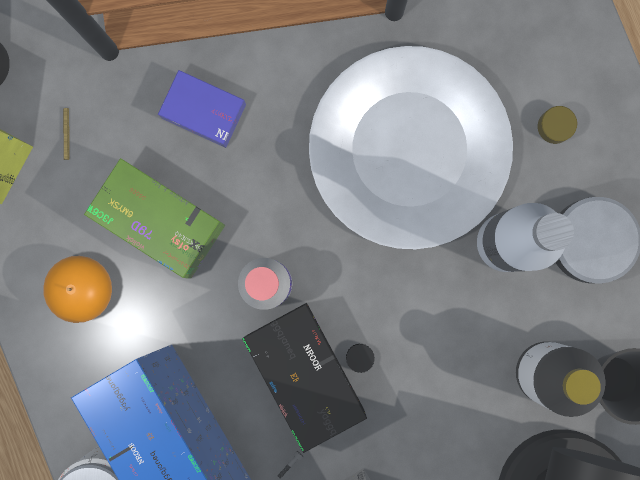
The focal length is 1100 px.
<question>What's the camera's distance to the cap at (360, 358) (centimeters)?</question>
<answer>Approximately 108.8 centimetres</answer>
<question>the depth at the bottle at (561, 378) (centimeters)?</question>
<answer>Approximately 96.7 centimetres</answer>
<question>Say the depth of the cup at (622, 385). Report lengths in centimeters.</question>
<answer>Approximately 109.5 centimetres</answer>
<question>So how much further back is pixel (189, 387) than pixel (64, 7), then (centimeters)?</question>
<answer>Approximately 15.5 centimetres</answer>
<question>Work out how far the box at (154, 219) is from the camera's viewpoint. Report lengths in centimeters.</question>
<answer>Approximately 103.9 centimetres</answer>
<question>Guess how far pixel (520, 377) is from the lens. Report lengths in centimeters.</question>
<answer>Approximately 107.4 centimetres</answer>
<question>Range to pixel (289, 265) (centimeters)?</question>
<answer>Approximately 110.5 centimetres</answer>
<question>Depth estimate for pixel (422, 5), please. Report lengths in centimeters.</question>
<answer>Approximately 111.5 centimetres</answer>
